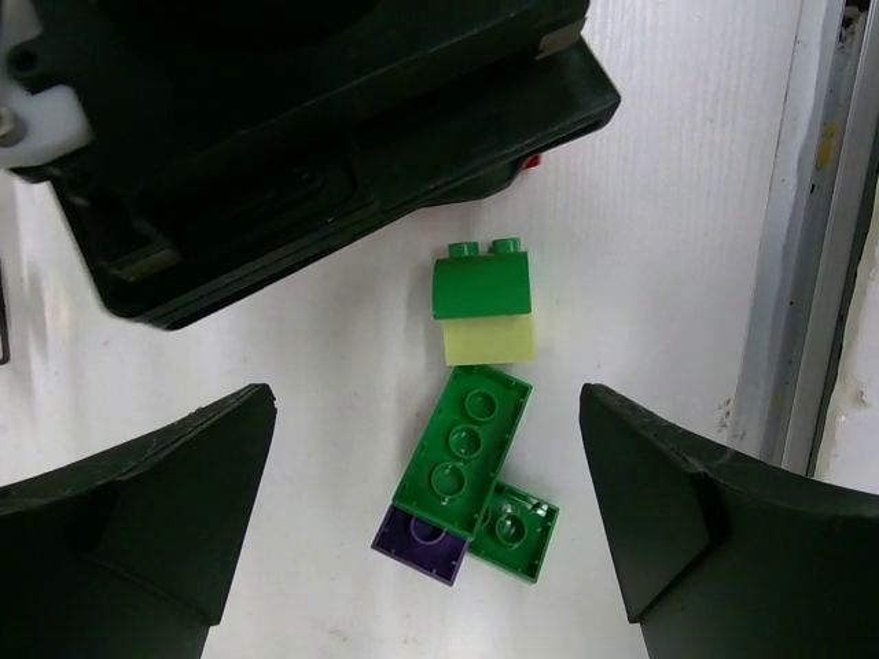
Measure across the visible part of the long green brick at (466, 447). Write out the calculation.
Real size ≈ 3.1 cm
Opposite edges: (426, 429), (502, 464)
Apparent size = √((502 − 426)² + (464 − 429)²) = 84 px
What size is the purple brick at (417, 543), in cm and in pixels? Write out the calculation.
Real size ≈ 3.1 cm
Opposite edges: (382, 526), (459, 564)
Apparent size = √((459 − 382)² + (564 − 526)²) = 86 px
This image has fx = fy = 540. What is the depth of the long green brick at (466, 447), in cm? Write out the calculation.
Depth = focal length × real size ÷ apparent size = 540 × 3.1 ÷ 84 = 19.9 cm
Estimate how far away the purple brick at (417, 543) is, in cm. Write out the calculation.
Depth = focal length × real size ÷ apparent size = 540 × 3.1 ÷ 86 = 19.5 cm
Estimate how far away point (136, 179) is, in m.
0.07
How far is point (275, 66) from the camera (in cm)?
7.7
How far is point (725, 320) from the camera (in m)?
0.20
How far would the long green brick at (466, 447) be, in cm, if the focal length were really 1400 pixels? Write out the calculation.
Depth = focal length × real size ÷ apparent size = 1400 × 3.1 ÷ 84 = 51.7 cm
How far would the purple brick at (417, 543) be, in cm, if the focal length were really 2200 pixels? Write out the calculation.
Depth = focal length × real size ÷ apparent size = 2200 × 3.1 ÷ 86 = 79.3 cm
